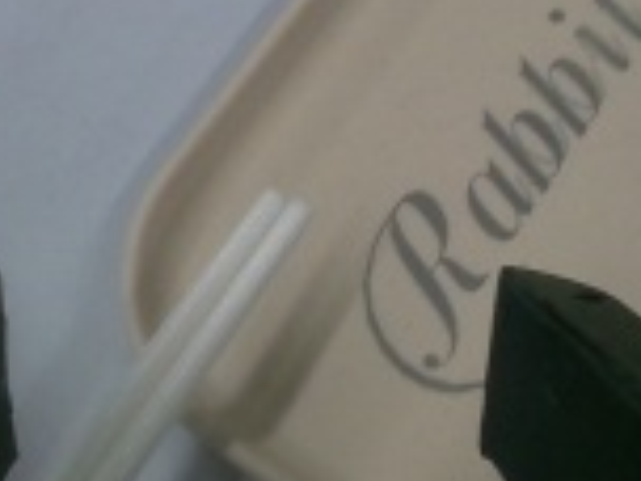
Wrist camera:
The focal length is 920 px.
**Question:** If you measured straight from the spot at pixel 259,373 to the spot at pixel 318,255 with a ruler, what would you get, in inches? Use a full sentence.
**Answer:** A straight line from the spot at pixel 259,373 to the spot at pixel 318,255 would be 0.9 inches long.

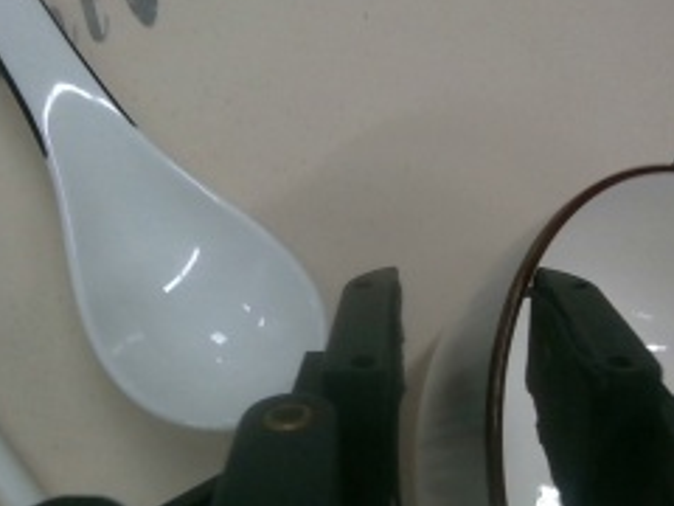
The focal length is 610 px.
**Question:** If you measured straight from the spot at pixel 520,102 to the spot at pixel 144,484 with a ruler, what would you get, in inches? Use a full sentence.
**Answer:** A straight line from the spot at pixel 520,102 to the spot at pixel 144,484 would be 6.1 inches long.

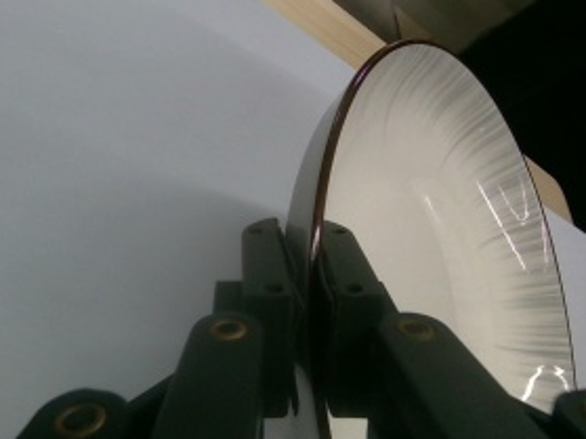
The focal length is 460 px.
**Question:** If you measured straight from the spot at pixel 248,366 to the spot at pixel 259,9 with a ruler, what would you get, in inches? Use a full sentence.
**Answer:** A straight line from the spot at pixel 248,366 to the spot at pixel 259,9 would be 10.4 inches long.

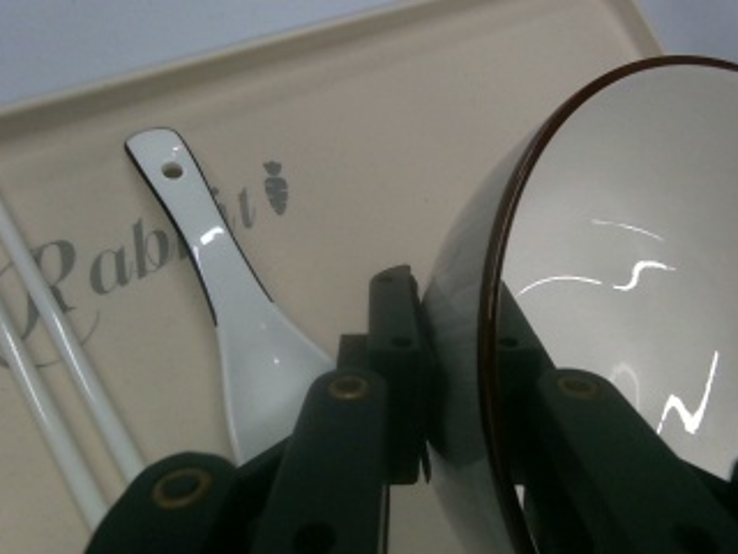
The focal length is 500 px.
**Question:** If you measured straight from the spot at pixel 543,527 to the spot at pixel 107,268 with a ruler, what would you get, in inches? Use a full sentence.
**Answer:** A straight line from the spot at pixel 543,527 to the spot at pixel 107,268 would be 5.3 inches long.

